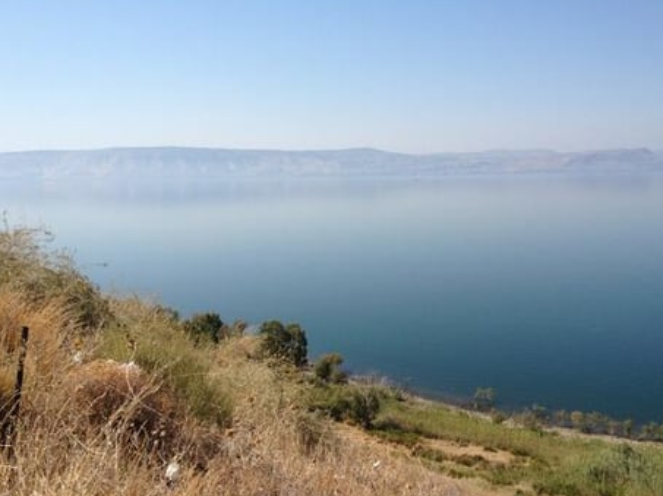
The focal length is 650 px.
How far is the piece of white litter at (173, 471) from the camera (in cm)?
331.1
